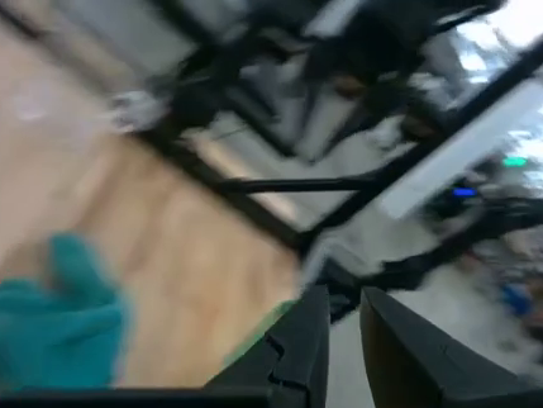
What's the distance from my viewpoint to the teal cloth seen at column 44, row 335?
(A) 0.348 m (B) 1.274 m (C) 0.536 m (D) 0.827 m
(A) 0.348 m
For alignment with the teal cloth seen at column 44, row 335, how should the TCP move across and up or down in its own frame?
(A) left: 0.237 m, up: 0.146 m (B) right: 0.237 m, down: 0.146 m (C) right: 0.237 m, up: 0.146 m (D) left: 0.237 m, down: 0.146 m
(D) left: 0.237 m, down: 0.146 m
